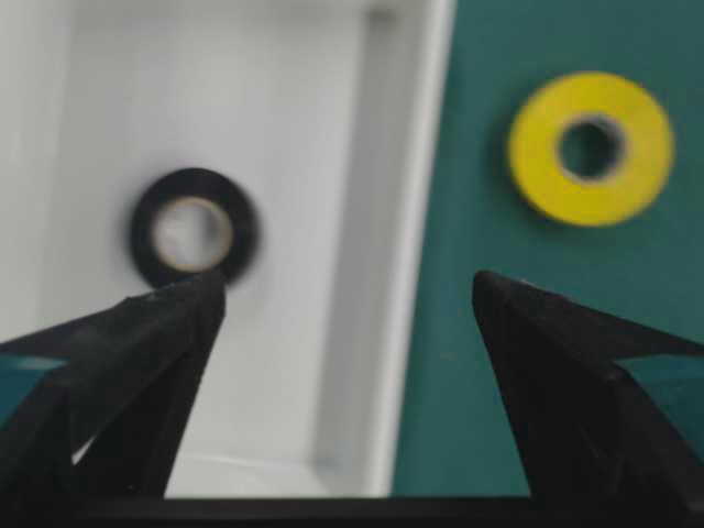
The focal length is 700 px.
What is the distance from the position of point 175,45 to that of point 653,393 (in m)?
0.337

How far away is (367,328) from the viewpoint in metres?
0.351

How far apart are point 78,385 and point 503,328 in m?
0.086

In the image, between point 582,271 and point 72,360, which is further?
point 582,271

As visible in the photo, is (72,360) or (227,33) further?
(227,33)

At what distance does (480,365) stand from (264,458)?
0.123 metres

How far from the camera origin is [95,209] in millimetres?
376

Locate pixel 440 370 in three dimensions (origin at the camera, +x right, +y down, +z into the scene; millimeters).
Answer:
(52, 58, 365)

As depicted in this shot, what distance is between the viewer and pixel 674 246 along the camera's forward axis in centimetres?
35.7

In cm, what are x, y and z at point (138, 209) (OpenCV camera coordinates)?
(-10.2, -2.5, 35.3)

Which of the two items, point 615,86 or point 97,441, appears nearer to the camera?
point 97,441

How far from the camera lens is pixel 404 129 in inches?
13.26

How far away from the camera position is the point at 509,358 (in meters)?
0.144

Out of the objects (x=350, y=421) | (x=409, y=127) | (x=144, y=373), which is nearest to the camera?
(x=144, y=373)

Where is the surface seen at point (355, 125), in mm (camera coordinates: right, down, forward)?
(8, -69, 367)

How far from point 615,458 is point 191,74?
325mm

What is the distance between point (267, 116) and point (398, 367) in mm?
149

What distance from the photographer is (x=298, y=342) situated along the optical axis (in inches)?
14.50

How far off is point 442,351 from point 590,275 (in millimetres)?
85

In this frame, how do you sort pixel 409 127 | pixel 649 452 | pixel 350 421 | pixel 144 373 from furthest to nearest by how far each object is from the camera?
pixel 350 421 > pixel 409 127 > pixel 144 373 > pixel 649 452

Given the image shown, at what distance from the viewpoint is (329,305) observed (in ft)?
1.205

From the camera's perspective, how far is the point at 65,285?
1.236 ft

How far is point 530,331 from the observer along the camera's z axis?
12.9 centimetres
